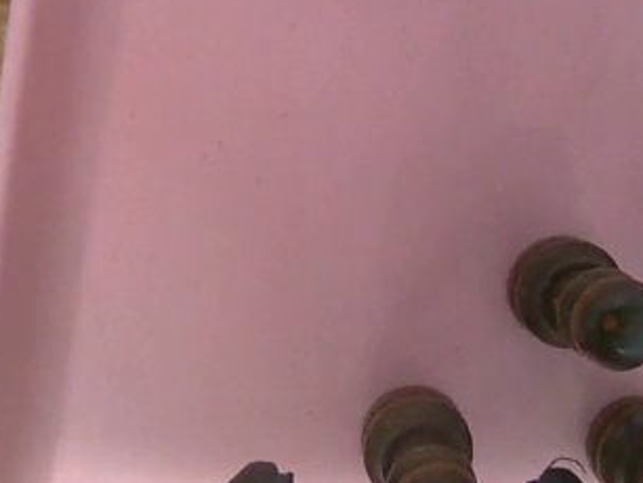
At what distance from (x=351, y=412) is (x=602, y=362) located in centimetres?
4.0

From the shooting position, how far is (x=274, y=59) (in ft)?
0.369

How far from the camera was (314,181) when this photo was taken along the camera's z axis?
0.376ft

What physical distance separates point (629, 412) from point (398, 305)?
3.7 cm

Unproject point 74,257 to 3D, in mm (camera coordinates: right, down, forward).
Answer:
(-33, 2, 115)

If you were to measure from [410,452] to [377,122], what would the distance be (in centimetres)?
4.4

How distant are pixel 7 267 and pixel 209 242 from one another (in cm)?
2.5

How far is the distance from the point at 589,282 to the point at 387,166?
3.3 cm

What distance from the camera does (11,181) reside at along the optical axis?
4.08 inches

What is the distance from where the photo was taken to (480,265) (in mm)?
117

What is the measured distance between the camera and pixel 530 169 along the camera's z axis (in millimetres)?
115

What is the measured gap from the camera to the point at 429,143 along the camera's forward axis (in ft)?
0.374

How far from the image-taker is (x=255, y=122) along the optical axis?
4.47 inches

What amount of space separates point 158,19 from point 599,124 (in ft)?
0.205

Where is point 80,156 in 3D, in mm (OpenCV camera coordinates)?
(-32, -11, 113)

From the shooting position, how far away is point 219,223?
0.116 m

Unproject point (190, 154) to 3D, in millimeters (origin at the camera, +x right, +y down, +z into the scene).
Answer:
(-18, -12, 114)

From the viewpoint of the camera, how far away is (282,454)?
4.73 inches
